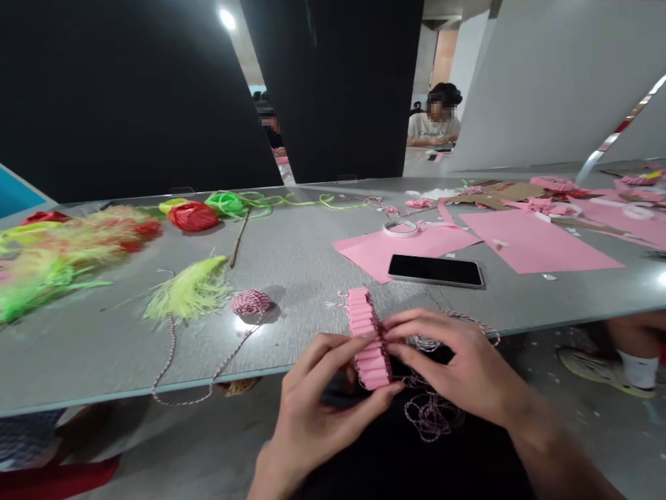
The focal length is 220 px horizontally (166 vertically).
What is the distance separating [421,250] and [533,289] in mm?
217

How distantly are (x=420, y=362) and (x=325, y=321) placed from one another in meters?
0.177

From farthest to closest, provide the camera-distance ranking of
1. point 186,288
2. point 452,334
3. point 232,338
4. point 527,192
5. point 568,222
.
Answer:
point 527,192 → point 568,222 → point 186,288 → point 232,338 → point 452,334

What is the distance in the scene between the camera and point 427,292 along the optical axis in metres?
0.366

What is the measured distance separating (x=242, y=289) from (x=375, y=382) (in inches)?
12.79

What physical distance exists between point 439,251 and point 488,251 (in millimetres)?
112

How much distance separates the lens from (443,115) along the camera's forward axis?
1.540m

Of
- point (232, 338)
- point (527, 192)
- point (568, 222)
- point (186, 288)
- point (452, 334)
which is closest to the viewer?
point (452, 334)

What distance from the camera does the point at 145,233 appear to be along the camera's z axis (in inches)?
26.58

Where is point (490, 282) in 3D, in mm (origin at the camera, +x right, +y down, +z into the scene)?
(288, 80, 369)

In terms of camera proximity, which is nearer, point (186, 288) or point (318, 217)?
point (186, 288)

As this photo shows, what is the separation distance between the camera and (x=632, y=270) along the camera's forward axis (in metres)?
0.349

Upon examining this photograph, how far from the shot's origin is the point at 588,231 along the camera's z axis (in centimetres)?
47.1

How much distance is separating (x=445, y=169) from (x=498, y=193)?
50.0cm

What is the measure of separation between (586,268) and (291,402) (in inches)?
22.59

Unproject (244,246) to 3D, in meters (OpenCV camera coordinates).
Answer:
(-0.209, -0.010, 0.578)

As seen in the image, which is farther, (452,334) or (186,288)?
(186,288)

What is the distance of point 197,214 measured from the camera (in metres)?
0.661

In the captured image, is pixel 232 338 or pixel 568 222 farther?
pixel 568 222

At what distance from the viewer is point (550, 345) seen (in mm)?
980

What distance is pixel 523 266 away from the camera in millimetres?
391

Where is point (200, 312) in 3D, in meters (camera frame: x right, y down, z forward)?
(-0.214, 0.137, 0.402)

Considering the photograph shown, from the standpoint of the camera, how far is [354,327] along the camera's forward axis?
0.226 m
